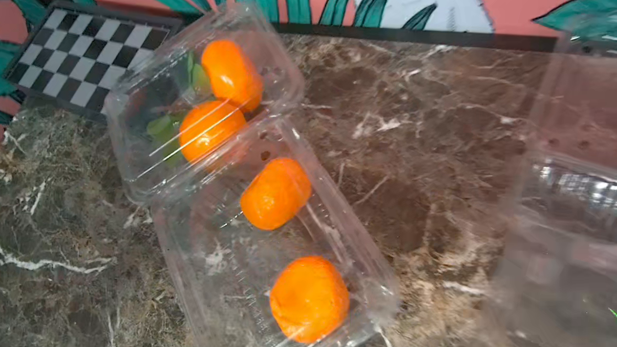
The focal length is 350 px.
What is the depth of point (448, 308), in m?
0.257
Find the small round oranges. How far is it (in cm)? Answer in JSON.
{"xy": [309, 297], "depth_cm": 24.0}
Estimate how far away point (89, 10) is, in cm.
44.7
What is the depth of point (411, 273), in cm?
27.2
